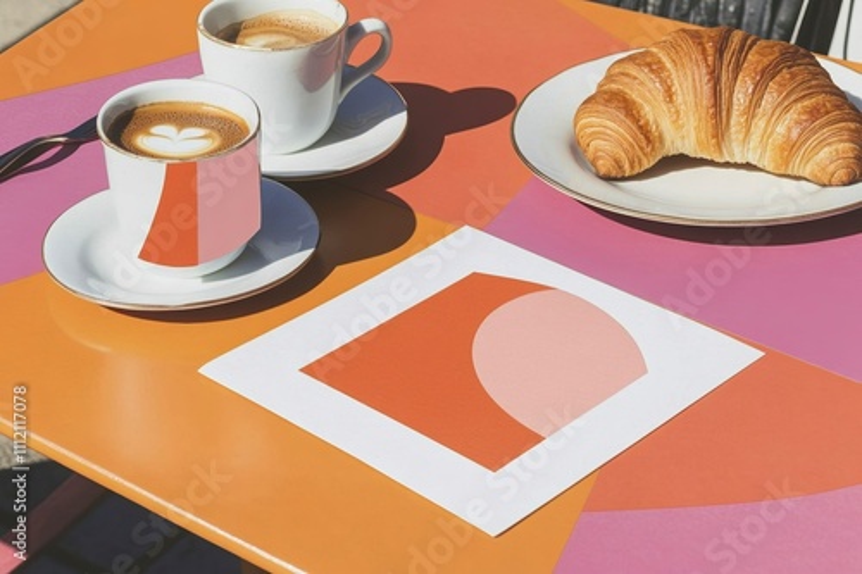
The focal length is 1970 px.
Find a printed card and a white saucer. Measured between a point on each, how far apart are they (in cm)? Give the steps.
Printed card: pixel (481, 373), depth ≈ 92.3 cm
White saucer: pixel (137, 288), depth ≈ 95.9 cm
Offset in the image plane ≈ 17.2 cm
Depth offset = 95.9 - 92.3 = 3.6 cm
Straight-line distance = √(offset in the image plane² + depth offset²) = √(17.2² + 3.6²) = 17.6 cm
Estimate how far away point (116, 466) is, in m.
0.874
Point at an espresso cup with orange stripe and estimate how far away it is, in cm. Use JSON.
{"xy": [183, 173], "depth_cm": 93.6}
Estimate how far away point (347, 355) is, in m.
0.934
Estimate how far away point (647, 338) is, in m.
0.948
